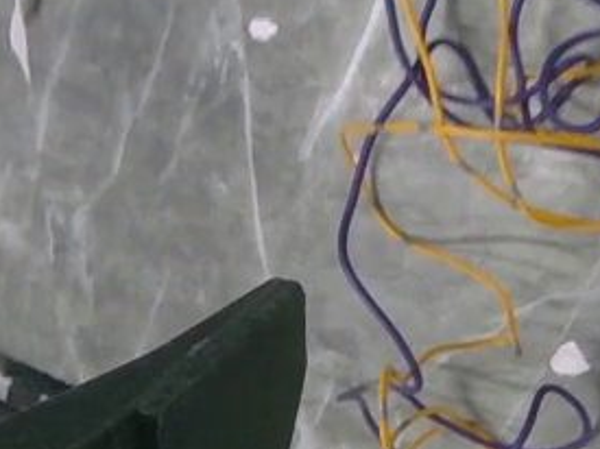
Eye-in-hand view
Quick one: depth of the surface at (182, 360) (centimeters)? 11.1cm
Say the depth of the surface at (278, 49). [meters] 0.231m
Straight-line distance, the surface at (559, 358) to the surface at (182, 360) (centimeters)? 12.5cm
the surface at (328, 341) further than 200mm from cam Yes
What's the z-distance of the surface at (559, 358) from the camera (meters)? 0.212m
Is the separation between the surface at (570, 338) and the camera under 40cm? Yes
